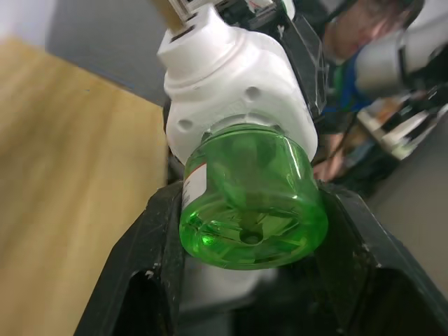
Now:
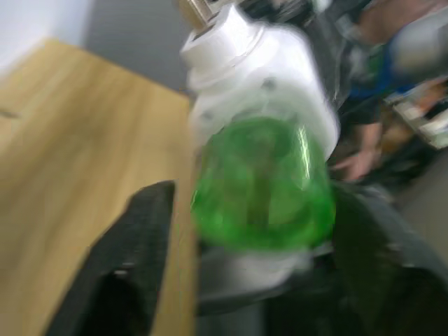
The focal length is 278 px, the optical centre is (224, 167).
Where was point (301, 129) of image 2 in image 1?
moved
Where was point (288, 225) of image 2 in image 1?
moved
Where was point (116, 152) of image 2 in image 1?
[80, 160]
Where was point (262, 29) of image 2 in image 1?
moved
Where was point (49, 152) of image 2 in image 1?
[4, 160]
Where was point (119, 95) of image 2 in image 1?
[85, 100]
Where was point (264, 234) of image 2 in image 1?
moved
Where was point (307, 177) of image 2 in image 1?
moved
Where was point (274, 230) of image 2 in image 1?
moved
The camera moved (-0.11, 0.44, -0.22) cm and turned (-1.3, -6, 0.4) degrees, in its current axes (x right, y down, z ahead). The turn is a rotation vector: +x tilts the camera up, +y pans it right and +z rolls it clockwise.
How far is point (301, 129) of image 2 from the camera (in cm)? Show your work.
Match in image 1: it moved, so can't triangulate
Depth by eye ≈ 8.6 cm
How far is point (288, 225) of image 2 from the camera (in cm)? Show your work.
Match in image 1: it moved, so can't triangulate
Depth by eye ≈ 7.9 cm
